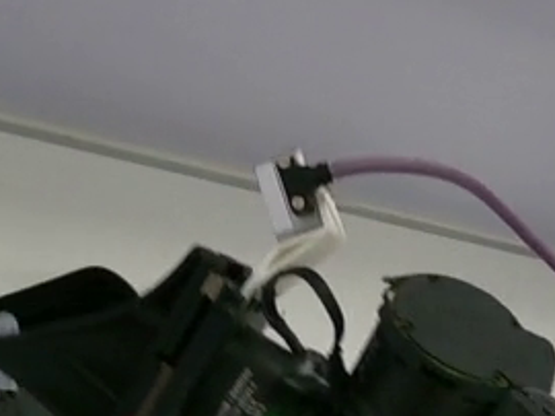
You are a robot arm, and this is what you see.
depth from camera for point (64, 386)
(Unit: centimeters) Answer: approx. 35.6 cm
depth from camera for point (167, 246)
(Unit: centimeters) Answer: approx. 69.5 cm
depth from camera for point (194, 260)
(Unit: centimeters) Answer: approx. 34.4 cm
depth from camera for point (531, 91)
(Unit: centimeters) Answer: approx. 84.7 cm
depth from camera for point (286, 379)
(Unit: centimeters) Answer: approx. 33.2 cm
